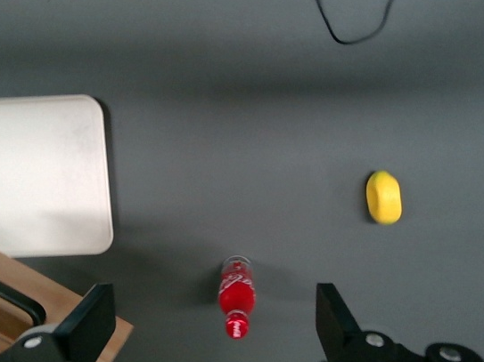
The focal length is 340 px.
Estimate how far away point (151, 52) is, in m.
0.56
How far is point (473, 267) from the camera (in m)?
0.59
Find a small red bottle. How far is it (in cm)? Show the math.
Pixel: (235, 290)
Edges: (218, 297), (255, 297)
Span in pixels = 255 - 218 = 37 px
True span: about 5.1 cm
Distance = focal length * true span / span in pixels = 340 * 5.1 / 37 = 46.9 cm
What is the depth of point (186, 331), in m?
0.61
